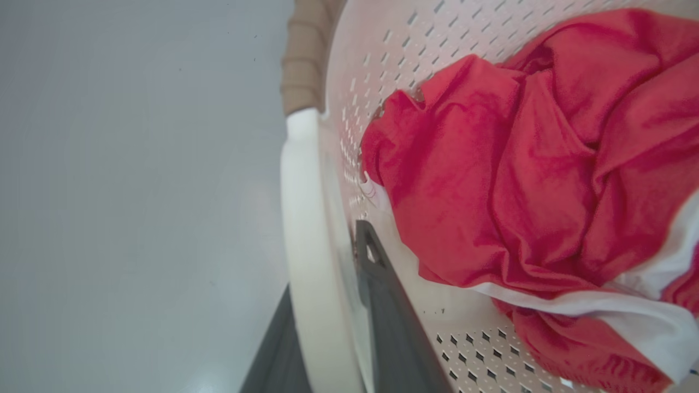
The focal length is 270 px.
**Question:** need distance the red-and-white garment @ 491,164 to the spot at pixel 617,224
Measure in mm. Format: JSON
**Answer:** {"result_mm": 73}

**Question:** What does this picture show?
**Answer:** It shows a close view from above of a gripper at the rim of a perforated laundry-style basket with cloth in it.

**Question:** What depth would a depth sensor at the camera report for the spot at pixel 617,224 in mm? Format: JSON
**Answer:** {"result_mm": 142}

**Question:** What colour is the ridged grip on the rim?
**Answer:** Brown

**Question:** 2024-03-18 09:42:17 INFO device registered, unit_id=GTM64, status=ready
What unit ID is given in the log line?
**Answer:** GTM64

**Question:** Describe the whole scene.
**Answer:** A pale plastic basket with small holes in its sides stands on a plain grey surface, with crumpled red and white fabric inside it. Part of the basket's rim has a ridged brown grip. Dark gripper fingers reach in from the bottom edge, on either side of the rim.

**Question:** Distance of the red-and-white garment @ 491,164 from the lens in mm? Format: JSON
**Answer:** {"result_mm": 168}

